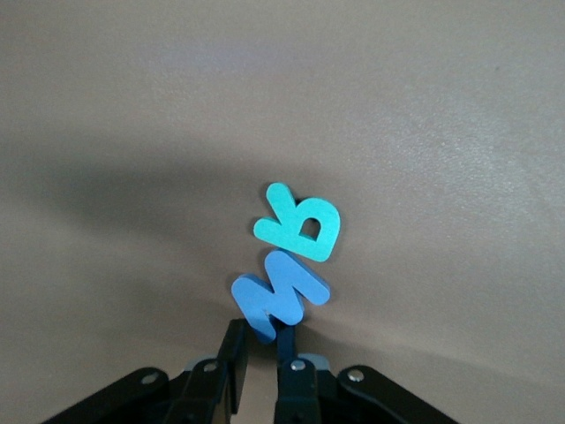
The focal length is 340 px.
The teal letter at (300, 225) from pixel (521, 15), distance? Reply in plain English.
Approximately 119 millimeters.
Guess how far pixel (521, 15) is from the lens. Reply in plain English.
Looks like 133 millimeters.
What distance separates pixel (109, 376) from pixel (546, 117)? Reply in plain English.
228 millimeters or so.
Please give distance of pixel (343, 299) from pixel (154, 408). Reply in plain English.
It's about 84 millimeters.
Roughly how far is pixel (64, 404) from pixel (252, 128) in the actual scene? Reply in plain English.
Around 168 millimeters, point to point.
